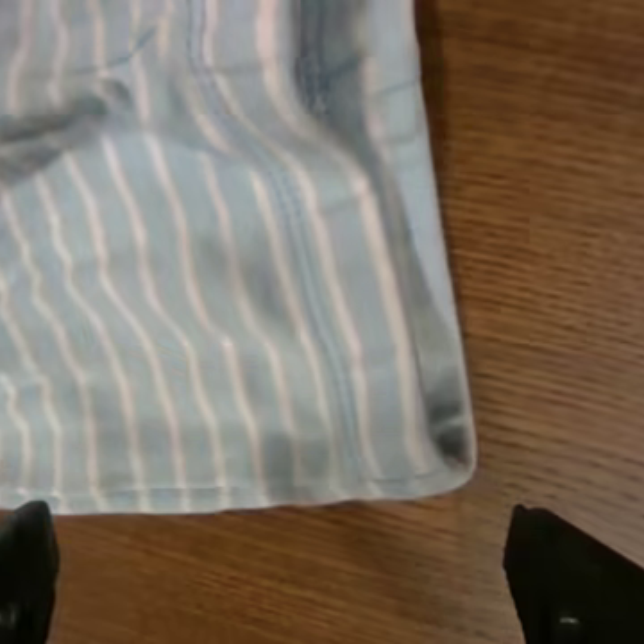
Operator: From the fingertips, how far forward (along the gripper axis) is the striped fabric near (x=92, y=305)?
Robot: about 5.7 centimeters
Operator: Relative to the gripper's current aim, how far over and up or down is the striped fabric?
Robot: 4.9 centimeters left, 1.6 centimeters up
